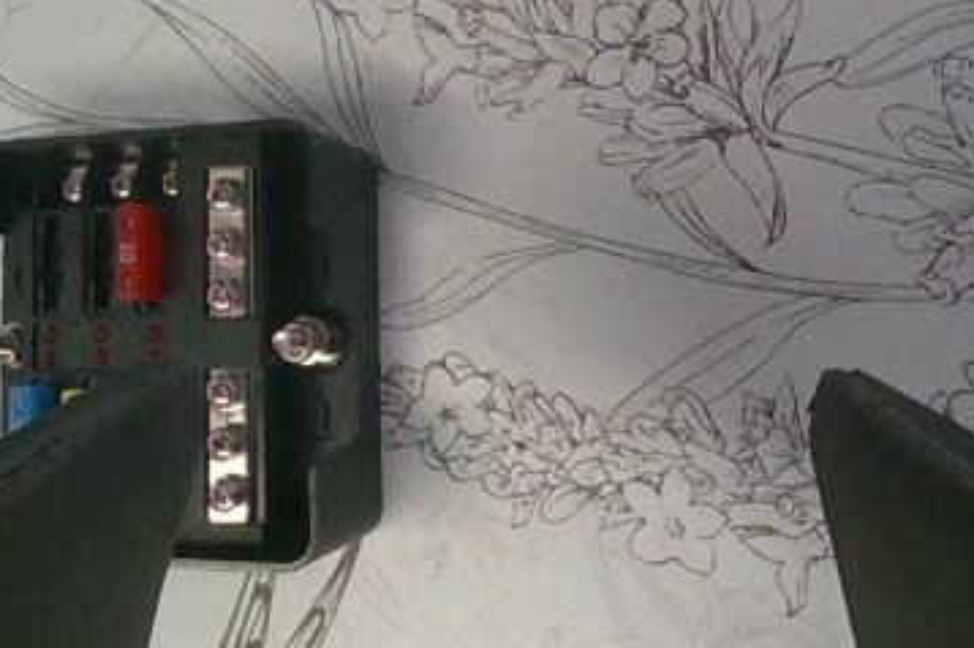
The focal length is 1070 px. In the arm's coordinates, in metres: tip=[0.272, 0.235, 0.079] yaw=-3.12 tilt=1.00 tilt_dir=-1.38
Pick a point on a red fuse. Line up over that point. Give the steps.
Red fuse: at (140, 270)
Where the gripper would land: (583, 385)
Offset right in the picture: about -0.083 m
Offset up in the picture: about 0.023 m
Picture right, in the arm's axes = (cos(yaw), sin(yaw)) = (cos(-3.12), sin(-3.12)) = (-1.000, -0.022)
Picture up, in the arm's axes = (-sin(yaw), cos(yaw)) = (0.022, -1.000)
Move = offset right * picture right + offset up * picture up = -0.083 * (-1.000, -0.022) + 0.023 * (0.022, -1.000) = (0.084, -0.021) m
Goal = tip + move = (0.272, 0.235) + (0.084, -0.021) = (0.356, 0.214) m
Distance to move = sqrt(0.084^2 + (-0.021)^2) = 0.087 m
Lined up before moving (within 0.02 m)? 0.087 >= 0.02, so no
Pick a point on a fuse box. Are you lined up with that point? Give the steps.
Fuse box: at (205, 249)
Where the gripper would land: (583, 385)
Offset right in the picture: about -0.072 m
Offset up in the picture: about 0.028 m
Picture right, in the arm's axes = (cos(yaw), sin(yaw)) = (cos(-3.12), sin(-3.12)) = (-1.000, -0.022)
Picture up, in the arm's axes = (-sin(yaw), cos(yaw)) = (0.022, -1.000)
Move = offset right * picture right + offset up * picture up = -0.072 * (-1.000, -0.022) + 0.028 * (0.022, -1.000) = (0.073, -0.026) m
Goal = tip + move = (0.272, 0.235) + (0.073, -0.026) = (0.345, 0.209) m
Distance to move = sqrt(0.073^2 + (-0.026)^2) = 0.077 m
Lined up (within 0.02 m)? 0.077 >= 0.02, so no
